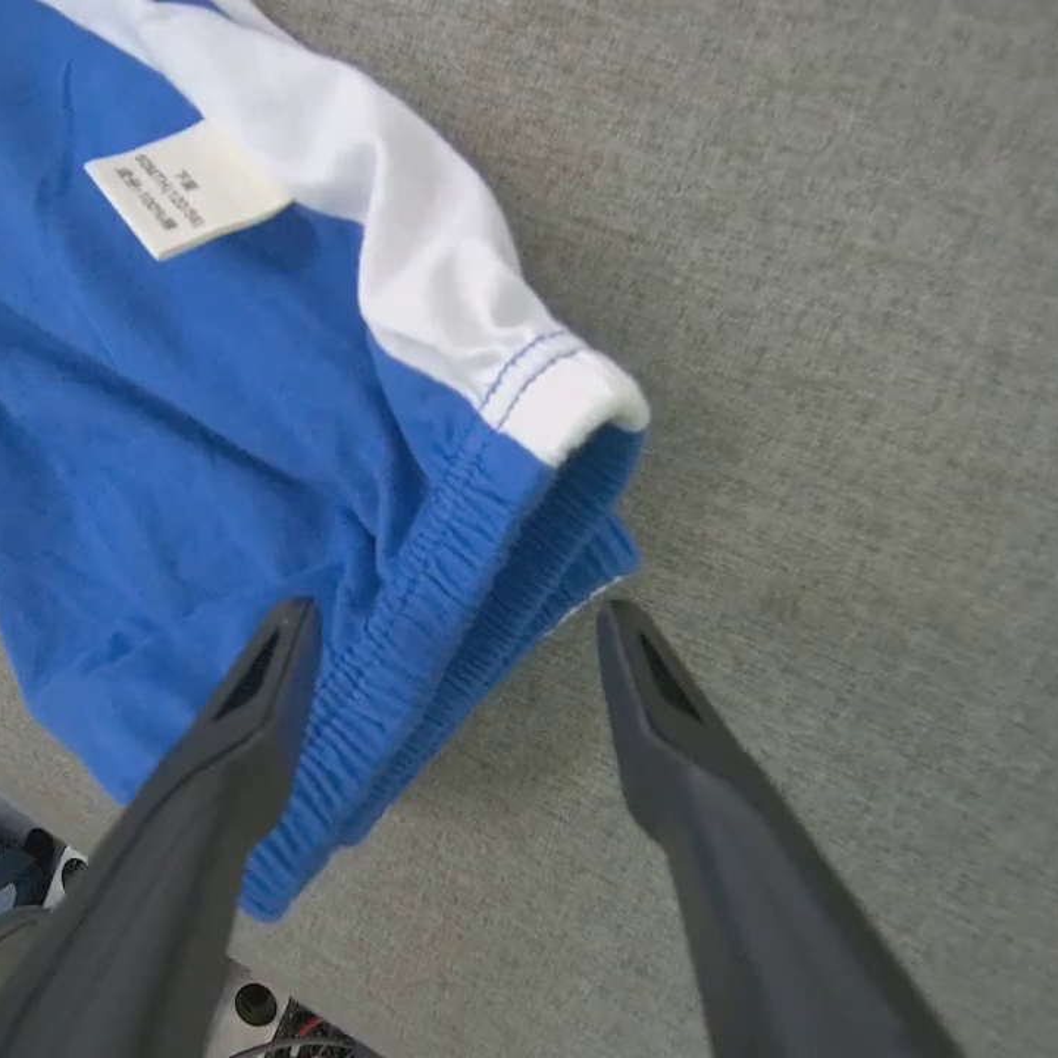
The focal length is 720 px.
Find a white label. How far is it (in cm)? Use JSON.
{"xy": [187, 185], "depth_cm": 12.7}
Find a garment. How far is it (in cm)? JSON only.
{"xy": [259, 420], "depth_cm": 13.8}
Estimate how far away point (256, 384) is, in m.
0.137
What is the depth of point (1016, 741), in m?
0.130
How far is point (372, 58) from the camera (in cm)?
15.3
